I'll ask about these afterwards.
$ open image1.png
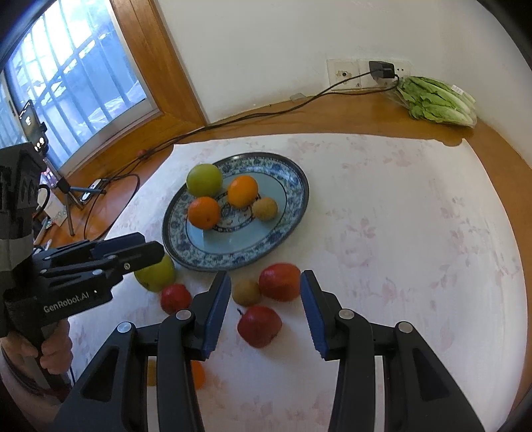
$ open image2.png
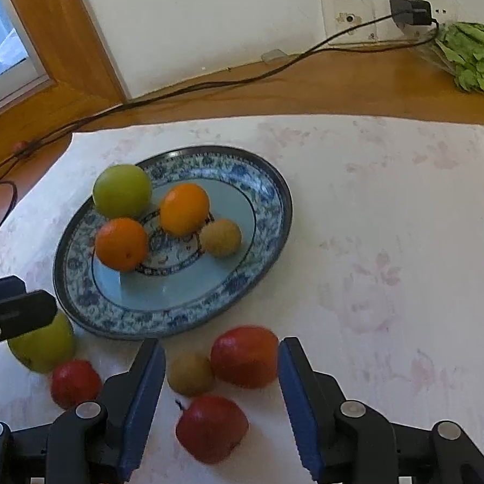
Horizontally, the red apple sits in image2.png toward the left.
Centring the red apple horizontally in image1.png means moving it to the right.
